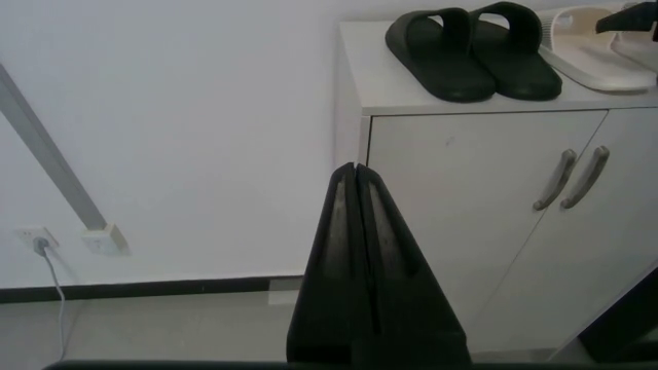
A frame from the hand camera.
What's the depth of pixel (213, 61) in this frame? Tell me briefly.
Close to 474 mm.

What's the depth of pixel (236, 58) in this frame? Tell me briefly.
Close to 474 mm.

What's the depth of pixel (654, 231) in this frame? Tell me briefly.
Close to 417 mm.

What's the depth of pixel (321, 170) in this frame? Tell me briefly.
Close to 609 mm.

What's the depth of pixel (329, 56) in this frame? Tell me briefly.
Close to 477 mm.

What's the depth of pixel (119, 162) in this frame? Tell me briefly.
Close to 576 mm.

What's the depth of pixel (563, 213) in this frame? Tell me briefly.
Roughly 379 mm from the viewpoint.

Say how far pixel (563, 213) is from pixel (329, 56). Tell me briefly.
356 mm or so.

